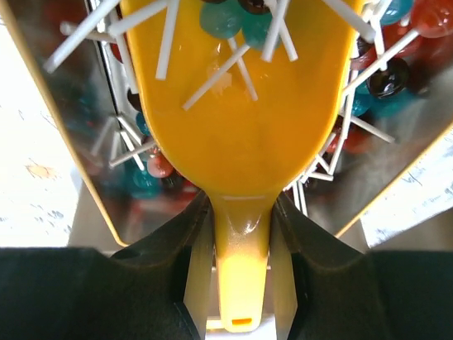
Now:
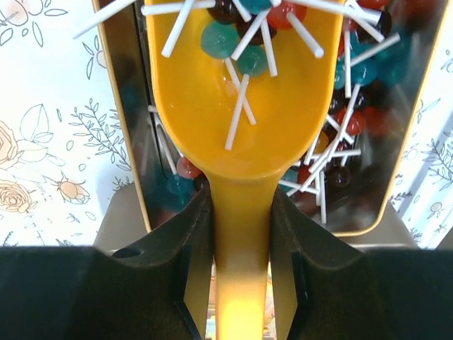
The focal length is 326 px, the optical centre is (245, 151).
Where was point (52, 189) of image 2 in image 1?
[20, 170]
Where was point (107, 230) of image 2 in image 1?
[84, 223]
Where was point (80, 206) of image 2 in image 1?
[52, 182]
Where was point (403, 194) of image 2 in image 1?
hidden
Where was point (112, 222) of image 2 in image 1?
[89, 212]
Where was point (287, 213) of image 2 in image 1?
on the gripper
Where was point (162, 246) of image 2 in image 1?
on the gripper
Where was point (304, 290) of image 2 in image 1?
on the gripper
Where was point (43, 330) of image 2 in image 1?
on the gripper
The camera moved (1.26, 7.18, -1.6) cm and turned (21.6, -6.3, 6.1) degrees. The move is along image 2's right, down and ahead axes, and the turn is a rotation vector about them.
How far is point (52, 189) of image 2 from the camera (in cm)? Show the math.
Same point in image 1: (20, 170)
Lens distortion: small
Corrected for the turn = (20, 170) rotated by (-21.6, 6.3, -6.1) degrees = (58, 320)
Parallax in y = 320 − 189 = 131 px
Pixels from centre = 320 − 151 = 169 px
Depth = (focal length × move down − pixels from centre × move ahead) ÷ parallax = (326 × 7.18 − 169 × (-1.6)) ÷ 131 = (2340.68 − (-270.4)) ÷ 131 = 2611.08 ÷ 131 = 19.9 cm
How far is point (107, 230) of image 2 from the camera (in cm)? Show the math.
Same point in image 1: (84, 223)
Lens distortion: small
Corrected for the turn = (84, 223) rotated by (-21.6, 6.3, -6.1) degrees = (119, 382)
Parallax in y = 382 − 230 = 152 px
Pixels from centre = 382 − 151 = 231 px
Depth = (focal length × move down − pixels from centre × move ahead) ÷ parallax = (326 × 7.18 − 231 × (-1.6)) ÷ 152 = (2340.68 − (-369.6)) ÷ 152 = 2710.28 ÷ 152 = 17.8 cm
